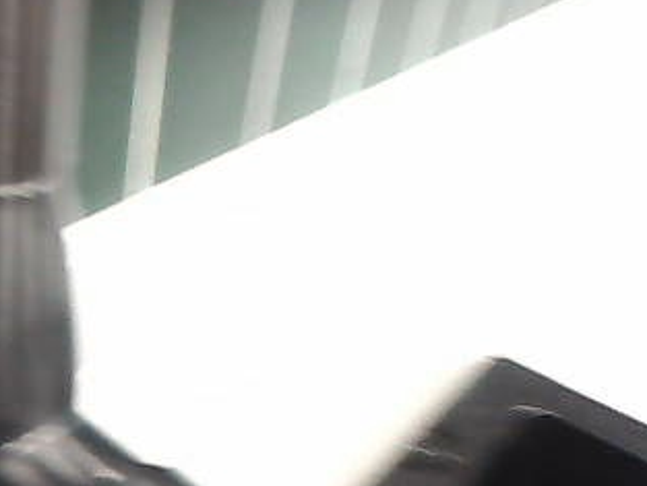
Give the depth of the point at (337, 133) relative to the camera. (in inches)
I'd say 18.3 inches.
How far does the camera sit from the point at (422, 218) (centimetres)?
Depth: 50.5 centimetres.
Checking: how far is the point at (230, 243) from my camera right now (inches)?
That's 16.1 inches.
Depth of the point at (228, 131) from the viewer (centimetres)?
Its depth is about 39.2 centimetres.
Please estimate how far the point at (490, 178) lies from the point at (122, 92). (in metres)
About 0.298 metres.
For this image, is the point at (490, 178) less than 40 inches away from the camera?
yes
